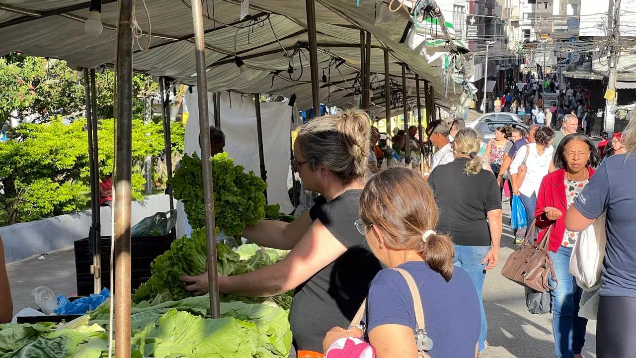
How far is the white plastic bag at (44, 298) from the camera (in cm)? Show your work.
Edges: (34, 288), (53, 314)
True size ≈ 22.0 cm
Size in pixels = √((53 − 34)² + (314 − 288)²) = 32 px
Focal length ≈ 650 px
Distance = focal length × true size / size in pixels = 650 × 22.0 / 32 = 446.9 cm
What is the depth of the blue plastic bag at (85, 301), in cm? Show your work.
Edges: (56, 306), (109, 297)
True size ≈ 35.6 cm
Size in pixels = √((109 − 56)² + (306 − 297)²) = 54 px
Distance = focal length × true size / size in pixels = 650 × 35.6 / 54 = 428.5 cm
